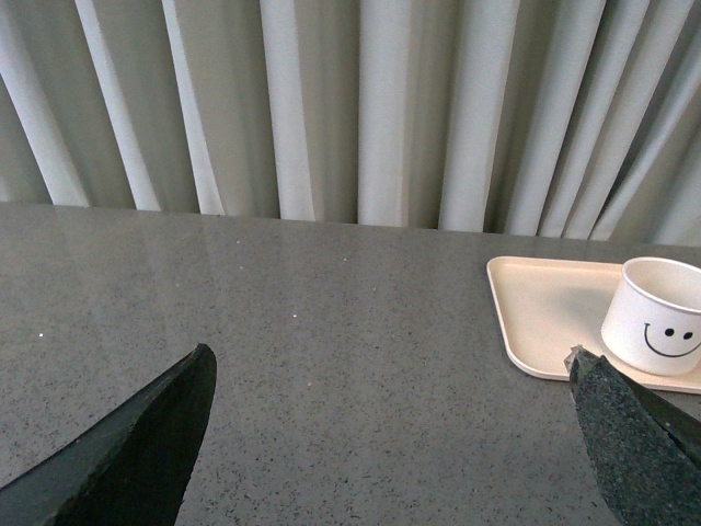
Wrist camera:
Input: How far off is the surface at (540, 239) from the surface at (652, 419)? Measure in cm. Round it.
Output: Around 64 cm.
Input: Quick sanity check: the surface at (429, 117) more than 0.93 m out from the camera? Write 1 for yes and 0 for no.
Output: 0
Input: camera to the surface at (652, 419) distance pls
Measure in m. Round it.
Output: That's 0.07 m.
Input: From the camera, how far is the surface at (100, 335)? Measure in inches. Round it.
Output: It's 18 in away.
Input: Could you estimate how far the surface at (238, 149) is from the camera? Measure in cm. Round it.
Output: It's roughly 68 cm from the lens.
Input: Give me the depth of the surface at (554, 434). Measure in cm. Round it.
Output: 36 cm, roughly.
